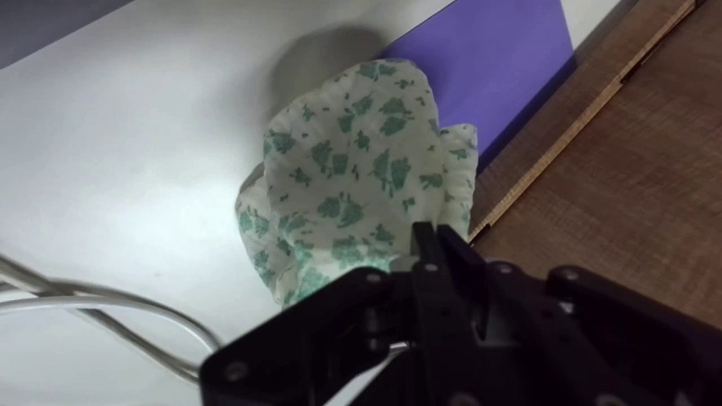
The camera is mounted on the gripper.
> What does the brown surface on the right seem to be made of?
It seems to be made of wood or a wood-look material.
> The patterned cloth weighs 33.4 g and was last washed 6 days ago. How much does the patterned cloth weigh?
The patterned cloth weighs 33.4 g.
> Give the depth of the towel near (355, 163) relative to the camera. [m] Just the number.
0.200
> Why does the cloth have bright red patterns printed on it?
The patterns on the cloth are green, not red.
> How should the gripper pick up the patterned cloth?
Pinch a fold gently and lift.
